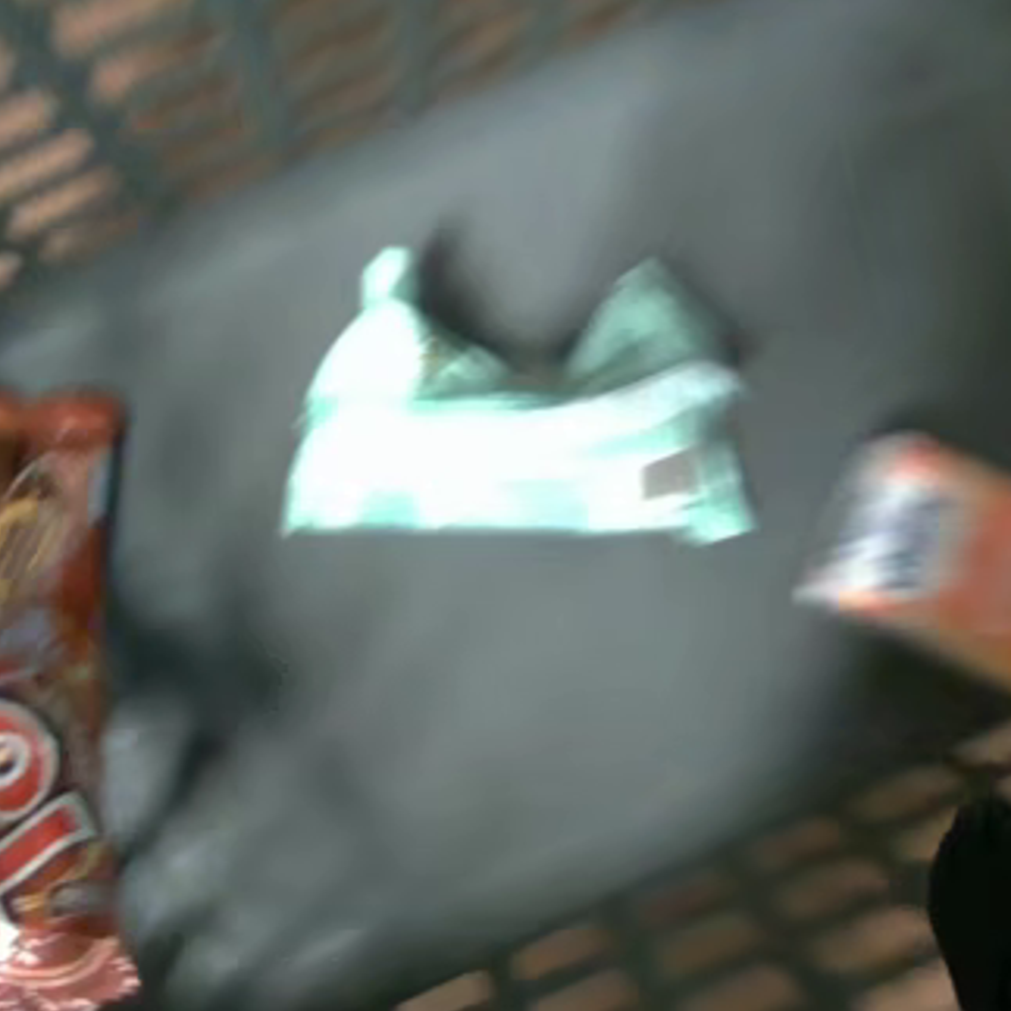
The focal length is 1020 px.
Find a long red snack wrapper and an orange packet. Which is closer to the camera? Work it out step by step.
Long red snack wrapper: at (17, 696), depth ~ 24.7 cm
Orange packet: at (971, 564), depth ~ 28.1 cm
Comparison: 24.7 < 28.1
Closer to the camera: long red snack wrapper
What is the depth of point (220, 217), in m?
0.282
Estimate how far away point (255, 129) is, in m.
0.242
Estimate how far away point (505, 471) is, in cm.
26.7
